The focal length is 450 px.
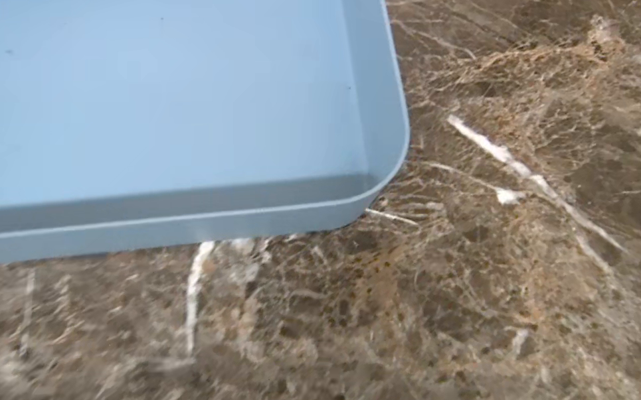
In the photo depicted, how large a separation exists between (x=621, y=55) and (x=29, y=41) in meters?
0.284

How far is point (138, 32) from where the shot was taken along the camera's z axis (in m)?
0.217

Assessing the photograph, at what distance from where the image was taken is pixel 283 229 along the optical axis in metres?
0.169

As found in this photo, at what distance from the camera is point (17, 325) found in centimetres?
16.6

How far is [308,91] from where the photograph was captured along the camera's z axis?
0.207 meters

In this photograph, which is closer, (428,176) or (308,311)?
(308,311)

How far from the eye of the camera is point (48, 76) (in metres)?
0.206

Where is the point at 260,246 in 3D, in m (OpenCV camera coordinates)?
(-0.025, 0.018, 0.182)

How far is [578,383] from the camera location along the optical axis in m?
0.164

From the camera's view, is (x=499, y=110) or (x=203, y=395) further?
(x=499, y=110)

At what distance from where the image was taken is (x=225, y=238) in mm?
175

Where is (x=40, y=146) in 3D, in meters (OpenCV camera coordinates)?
(-0.125, -0.022, 0.192)

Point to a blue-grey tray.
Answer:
[47, 237]

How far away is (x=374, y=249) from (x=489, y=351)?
0.181ft

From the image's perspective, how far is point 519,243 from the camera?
18.5cm

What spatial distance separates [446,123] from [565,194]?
0.184 feet

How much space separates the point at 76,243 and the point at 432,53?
174 mm

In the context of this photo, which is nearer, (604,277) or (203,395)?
(203,395)
